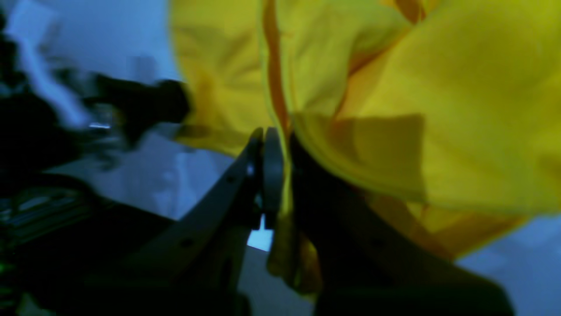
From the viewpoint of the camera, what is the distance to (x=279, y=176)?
9.2cm

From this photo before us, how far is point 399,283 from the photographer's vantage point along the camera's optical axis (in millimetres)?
48

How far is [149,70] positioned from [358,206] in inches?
11.35

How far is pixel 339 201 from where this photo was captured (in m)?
0.073

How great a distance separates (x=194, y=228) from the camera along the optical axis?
0.063m

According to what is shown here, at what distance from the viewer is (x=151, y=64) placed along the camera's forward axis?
268 mm

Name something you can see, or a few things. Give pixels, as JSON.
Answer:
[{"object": "T-shirt", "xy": [416, 88]}]

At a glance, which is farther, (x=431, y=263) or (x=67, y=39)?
(x=67, y=39)

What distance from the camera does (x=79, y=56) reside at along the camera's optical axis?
32.1 cm

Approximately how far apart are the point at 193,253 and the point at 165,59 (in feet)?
0.858

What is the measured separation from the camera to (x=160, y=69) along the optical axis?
26.4 cm

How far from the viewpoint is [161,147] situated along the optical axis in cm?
30.2

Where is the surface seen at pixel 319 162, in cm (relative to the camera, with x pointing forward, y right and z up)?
(9.2, 1.5, -0.2)

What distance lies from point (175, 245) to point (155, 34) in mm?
273

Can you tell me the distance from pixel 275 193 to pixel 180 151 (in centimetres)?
23.0

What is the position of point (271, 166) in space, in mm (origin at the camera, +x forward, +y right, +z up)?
(92, -4, -3)
